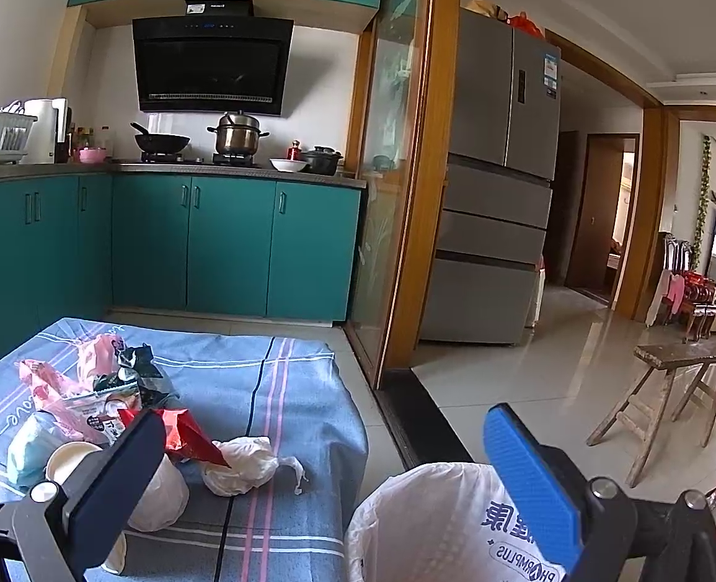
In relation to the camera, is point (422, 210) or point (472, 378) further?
point (472, 378)

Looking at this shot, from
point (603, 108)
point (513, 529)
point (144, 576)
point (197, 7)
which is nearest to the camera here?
point (144, 576)

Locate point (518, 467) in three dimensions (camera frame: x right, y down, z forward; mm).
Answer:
(46, 48, 92)

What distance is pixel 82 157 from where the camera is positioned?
4.305ft

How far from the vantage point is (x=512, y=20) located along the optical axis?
1.707 metres

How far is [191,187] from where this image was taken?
66.05 inches

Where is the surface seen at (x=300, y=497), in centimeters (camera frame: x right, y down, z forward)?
(-5.0, 19.0, 31.3)

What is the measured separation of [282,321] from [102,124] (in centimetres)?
172.0

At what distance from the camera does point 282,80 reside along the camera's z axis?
1.936 m

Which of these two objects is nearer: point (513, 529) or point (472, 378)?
point (513, 529)

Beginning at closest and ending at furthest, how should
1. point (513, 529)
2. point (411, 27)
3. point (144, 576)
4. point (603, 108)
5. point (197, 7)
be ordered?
point (144, 576) → point (513, 529) → point (411, 27) → point (197, 7) → point (603, 108)

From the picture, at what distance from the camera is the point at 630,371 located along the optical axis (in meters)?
1.977

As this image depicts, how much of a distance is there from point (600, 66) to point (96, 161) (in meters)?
3.946

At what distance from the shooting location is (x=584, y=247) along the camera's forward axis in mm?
4343

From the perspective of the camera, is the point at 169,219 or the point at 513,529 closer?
the point at 513,529

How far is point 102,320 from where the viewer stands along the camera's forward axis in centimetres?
159.5

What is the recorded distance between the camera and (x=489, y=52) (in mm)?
1623

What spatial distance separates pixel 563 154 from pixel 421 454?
4.731 meters

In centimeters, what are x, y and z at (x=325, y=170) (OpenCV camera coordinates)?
(-16.4, -63.9, 195.3)

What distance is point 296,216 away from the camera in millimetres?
1838

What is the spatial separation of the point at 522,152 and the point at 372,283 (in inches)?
43.04

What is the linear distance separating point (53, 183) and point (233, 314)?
112.7cm

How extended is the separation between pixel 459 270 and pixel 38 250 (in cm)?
185.8
